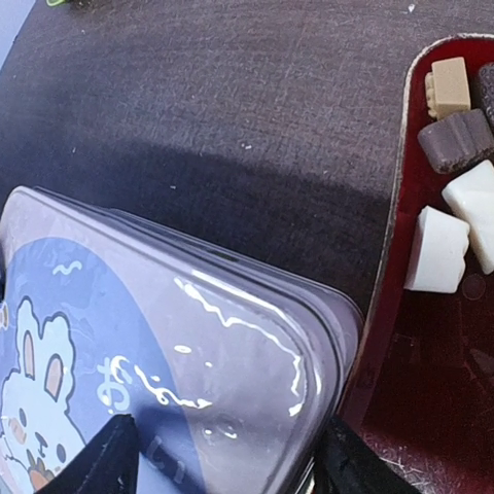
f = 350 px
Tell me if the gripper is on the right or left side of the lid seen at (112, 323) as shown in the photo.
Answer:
right
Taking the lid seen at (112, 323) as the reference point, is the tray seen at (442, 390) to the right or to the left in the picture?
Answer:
right
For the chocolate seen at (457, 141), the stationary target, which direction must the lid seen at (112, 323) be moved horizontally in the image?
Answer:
right
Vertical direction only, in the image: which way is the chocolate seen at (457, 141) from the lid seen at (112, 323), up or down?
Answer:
up
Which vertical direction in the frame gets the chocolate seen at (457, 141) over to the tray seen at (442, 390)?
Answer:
down
